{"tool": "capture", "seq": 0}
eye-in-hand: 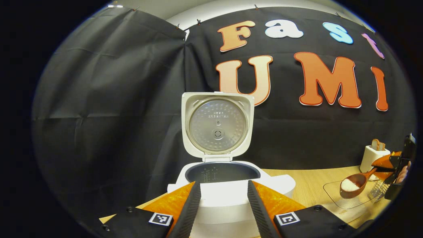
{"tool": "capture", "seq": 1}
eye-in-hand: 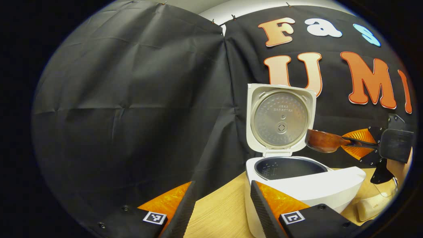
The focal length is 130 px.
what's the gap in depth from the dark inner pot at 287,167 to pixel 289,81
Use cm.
21.3 cm
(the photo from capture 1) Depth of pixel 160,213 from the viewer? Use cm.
6.6 cm
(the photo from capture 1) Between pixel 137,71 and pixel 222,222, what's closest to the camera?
Pixel 222,222
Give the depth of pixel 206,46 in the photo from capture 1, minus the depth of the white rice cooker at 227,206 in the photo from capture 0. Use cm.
70.4 cm
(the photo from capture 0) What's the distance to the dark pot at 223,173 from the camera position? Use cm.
42.1 cm
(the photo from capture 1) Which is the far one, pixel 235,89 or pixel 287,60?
Pixel 235,89
